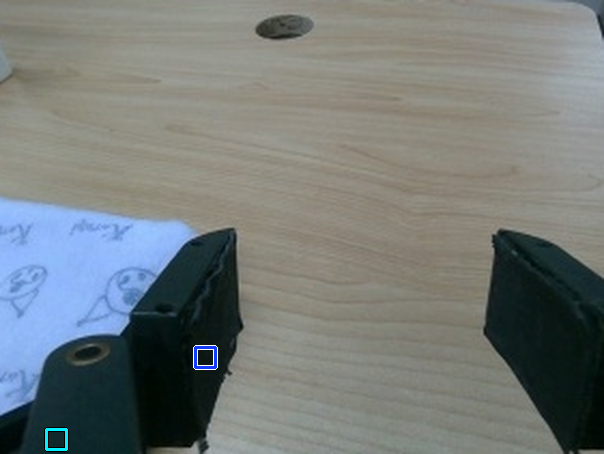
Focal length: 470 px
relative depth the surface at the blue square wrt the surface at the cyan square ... 25 millimeters
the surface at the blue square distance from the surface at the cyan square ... 28 millimeters
